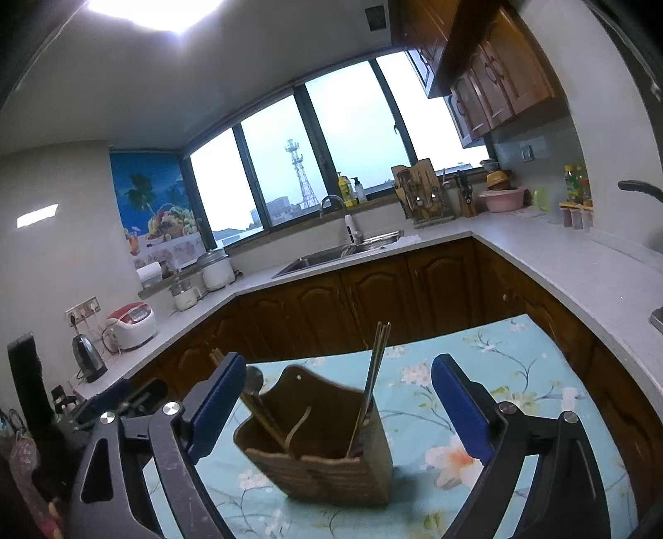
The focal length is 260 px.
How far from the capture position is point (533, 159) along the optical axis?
0.99 meters

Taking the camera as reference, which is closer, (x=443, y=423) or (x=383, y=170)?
(x=443, y=423)

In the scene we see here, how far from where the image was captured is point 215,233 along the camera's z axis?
7.282 ft

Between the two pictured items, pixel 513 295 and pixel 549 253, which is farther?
pixel 513 295

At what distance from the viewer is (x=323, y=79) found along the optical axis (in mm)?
1564

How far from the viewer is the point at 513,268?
0.66m

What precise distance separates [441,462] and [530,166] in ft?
5.21

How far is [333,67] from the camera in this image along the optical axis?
1.48 metres

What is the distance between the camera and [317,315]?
1.45 metres

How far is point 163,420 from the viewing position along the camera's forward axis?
0.06 metres

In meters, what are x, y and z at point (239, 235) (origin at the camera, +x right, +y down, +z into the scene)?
(-0.876, -0.446, 2.170)

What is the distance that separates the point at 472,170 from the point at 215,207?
2168 millimetres

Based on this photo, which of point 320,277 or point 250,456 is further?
point 320,277

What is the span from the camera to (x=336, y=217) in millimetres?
1780

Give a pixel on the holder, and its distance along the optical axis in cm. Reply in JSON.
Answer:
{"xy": [319, 447], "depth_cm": 23.4}

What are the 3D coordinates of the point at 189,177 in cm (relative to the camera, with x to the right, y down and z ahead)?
(-142.3, -103.8, 202.2)

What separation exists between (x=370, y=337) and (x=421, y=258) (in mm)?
528

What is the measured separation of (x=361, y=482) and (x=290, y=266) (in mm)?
1581
